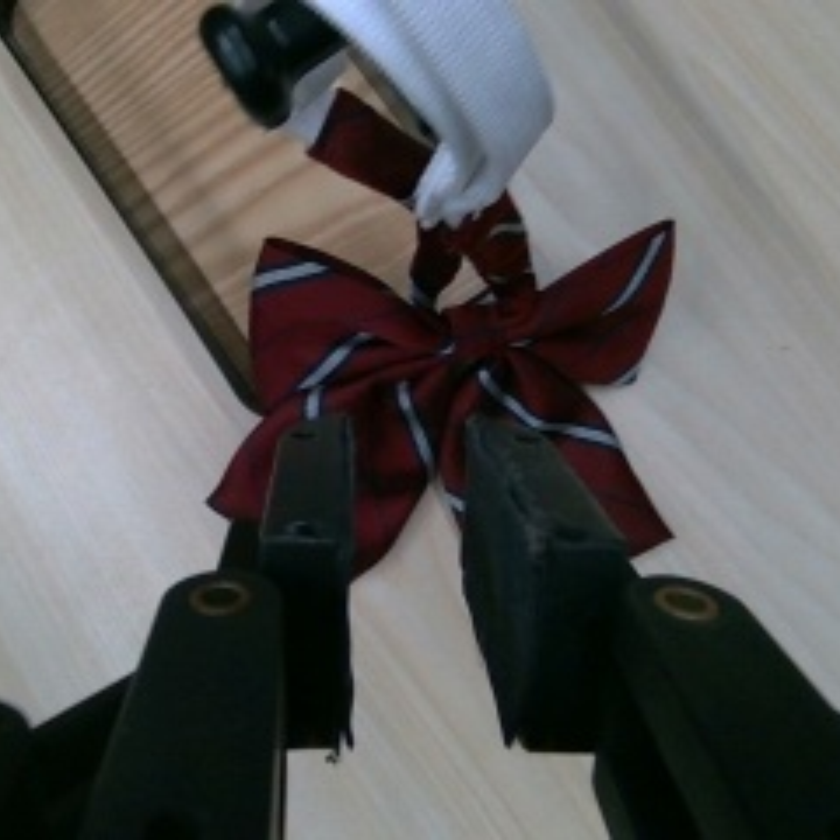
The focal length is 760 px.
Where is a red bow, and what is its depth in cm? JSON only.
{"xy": [379, 358], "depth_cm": 22.4}
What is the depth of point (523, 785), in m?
0.251
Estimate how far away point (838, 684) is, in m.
0.243
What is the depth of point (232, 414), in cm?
27.0
